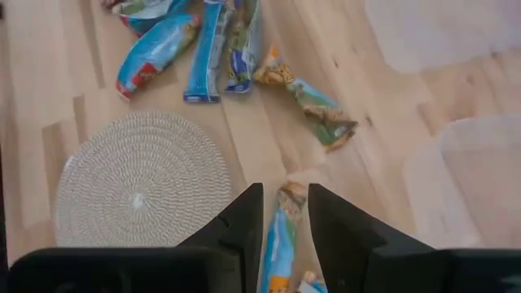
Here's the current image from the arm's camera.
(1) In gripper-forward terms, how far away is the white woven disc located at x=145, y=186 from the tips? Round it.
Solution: Ignoring sideways offset, the white woven disc located at x=145, y=186 is ahead of the fingertips along the tool axis by 15 centimetres.
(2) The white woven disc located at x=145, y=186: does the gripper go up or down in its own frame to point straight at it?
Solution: To aim directly at the white woven disc located at x=145, y=186, the end effector must shift, in its own frame, down.
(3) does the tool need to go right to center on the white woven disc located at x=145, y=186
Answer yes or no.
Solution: No.
